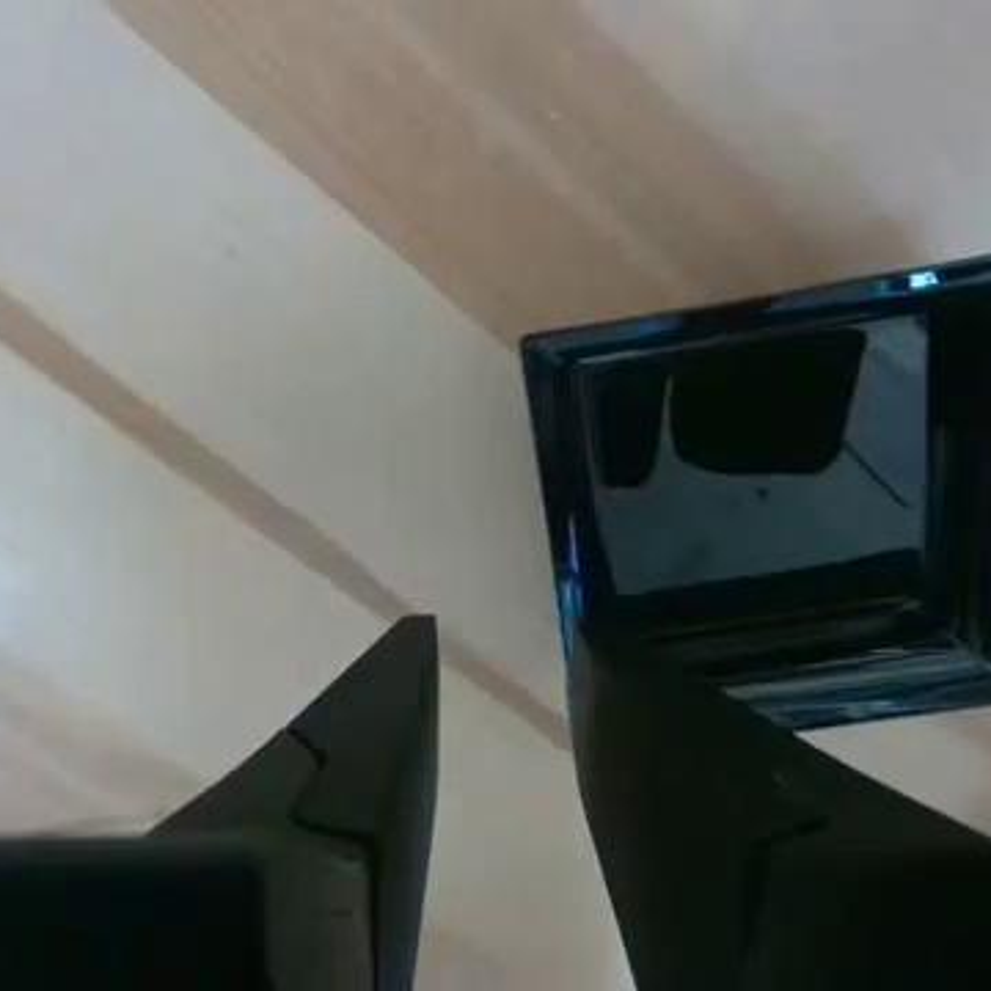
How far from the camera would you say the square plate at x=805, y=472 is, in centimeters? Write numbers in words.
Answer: eleven centimetres
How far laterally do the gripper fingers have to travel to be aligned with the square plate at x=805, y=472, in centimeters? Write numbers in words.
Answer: right four centimetres
